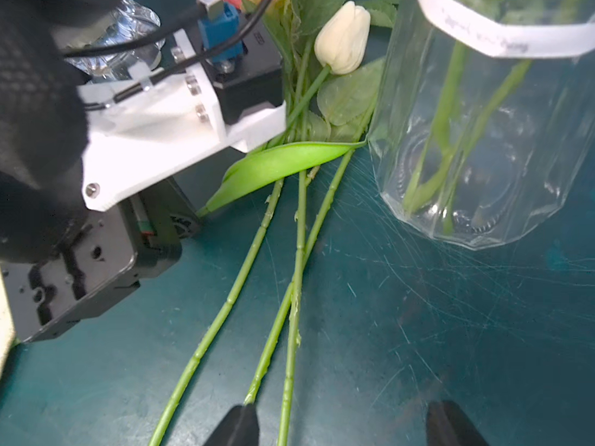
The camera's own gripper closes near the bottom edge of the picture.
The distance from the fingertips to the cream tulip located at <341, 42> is 0.234 m.
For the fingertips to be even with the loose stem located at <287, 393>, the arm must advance 0.090 m.
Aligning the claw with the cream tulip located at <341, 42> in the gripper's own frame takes 0.003 m to the right and 0.080 m up.
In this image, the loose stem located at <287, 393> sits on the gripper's left.
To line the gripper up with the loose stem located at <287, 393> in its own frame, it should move 0.029 m to the left and 0.094 m down.
